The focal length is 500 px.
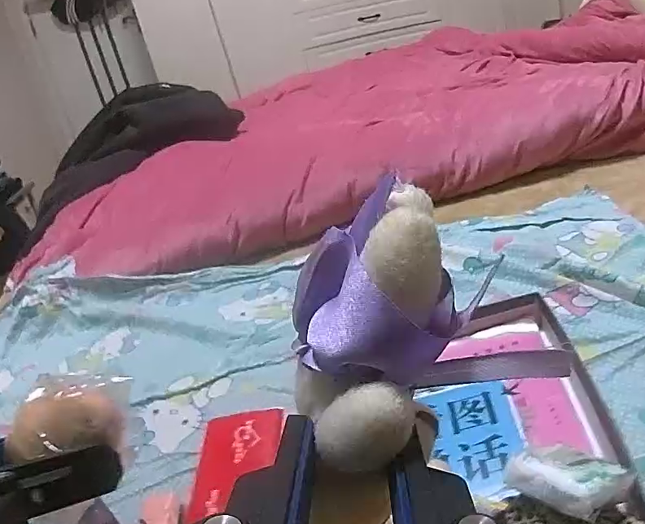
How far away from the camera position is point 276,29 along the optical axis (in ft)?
8.283

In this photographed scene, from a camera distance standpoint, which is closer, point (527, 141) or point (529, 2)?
point (527, 141)

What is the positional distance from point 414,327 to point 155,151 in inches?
47.63

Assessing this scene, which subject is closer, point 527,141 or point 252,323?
point 252,323

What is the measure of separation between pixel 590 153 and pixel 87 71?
3.279m

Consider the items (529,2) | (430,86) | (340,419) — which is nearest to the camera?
(340,419)

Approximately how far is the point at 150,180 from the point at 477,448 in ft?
2.640

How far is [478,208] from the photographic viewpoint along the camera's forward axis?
2.273ft

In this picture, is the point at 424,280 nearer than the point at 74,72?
Yes

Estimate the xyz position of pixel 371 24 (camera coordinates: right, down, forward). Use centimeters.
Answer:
(25.4, -131.7, 256.1)

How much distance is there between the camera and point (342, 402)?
10.6 centimetres

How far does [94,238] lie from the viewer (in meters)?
0.839

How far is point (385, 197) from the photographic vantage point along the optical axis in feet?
0.397

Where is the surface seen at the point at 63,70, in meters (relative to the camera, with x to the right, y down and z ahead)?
(-1.795, -1.345, 2.978)

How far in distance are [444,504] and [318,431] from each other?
0.119 feet

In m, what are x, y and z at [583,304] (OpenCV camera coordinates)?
(0.268, 0.040, 0.467)

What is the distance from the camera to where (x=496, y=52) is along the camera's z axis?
53.91 inches

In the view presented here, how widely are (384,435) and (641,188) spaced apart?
73.0 cm

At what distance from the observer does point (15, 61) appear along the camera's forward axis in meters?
2.740

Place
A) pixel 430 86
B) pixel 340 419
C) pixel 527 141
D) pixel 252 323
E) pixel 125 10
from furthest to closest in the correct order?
1. pixel 125 10
2. pixel 430 86
3. pixel 527 141
4. pixel 252 323
5. pixel 340 419

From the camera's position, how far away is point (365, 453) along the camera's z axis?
0.102 meters

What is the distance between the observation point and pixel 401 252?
0.107 m

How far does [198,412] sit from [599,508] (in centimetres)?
39.7
